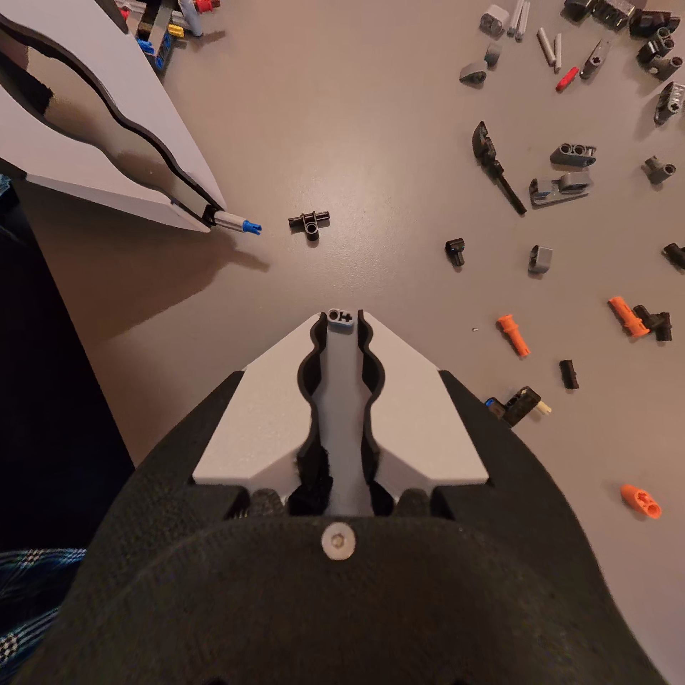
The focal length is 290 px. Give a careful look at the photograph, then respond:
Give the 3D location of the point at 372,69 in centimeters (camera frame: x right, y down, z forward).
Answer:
(1.9, -17.3, 18.2)

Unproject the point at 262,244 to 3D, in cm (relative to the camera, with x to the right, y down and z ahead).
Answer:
(-4.7, -5.8, 17.0)

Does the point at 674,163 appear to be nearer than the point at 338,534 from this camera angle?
No

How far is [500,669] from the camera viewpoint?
37 millimetres

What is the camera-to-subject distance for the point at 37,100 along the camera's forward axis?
120mm

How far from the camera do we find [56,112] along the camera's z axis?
17.7 centimetres

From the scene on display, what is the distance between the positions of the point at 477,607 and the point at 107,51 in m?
0.18

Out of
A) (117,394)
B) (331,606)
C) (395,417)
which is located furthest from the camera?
(117,394)

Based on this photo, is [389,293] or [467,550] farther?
[389,293]

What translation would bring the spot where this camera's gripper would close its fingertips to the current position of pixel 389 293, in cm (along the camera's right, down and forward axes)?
(2.7, -1.3, 1.4)

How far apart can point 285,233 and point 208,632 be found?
16.8cm

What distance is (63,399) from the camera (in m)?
0.16

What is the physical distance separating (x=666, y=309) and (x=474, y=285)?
11.0cm

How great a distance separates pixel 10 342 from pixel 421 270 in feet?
0.73

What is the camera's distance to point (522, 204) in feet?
0.55

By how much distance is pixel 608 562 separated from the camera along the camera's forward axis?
5.89 inches

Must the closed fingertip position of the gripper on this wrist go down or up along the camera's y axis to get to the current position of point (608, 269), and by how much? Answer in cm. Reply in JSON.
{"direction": "up", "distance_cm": 2.8}

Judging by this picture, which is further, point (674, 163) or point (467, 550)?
point (674, 163)

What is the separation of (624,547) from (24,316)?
1.131ft

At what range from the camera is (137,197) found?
0.12 meters

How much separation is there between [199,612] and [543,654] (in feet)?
0.16

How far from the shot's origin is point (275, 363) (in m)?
0.10

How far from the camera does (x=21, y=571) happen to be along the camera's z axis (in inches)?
4.89

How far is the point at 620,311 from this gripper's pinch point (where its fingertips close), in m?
0.16

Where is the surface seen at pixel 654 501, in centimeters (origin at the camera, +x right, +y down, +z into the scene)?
(16.6, 8.4, 15.3)

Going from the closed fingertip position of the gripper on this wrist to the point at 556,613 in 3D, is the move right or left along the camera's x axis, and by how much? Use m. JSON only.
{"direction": "right", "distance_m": 0.031}

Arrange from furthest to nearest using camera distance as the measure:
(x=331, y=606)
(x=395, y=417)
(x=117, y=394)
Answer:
(x=117, y=394) → (x=395, y=417) → (x=331, y=606)
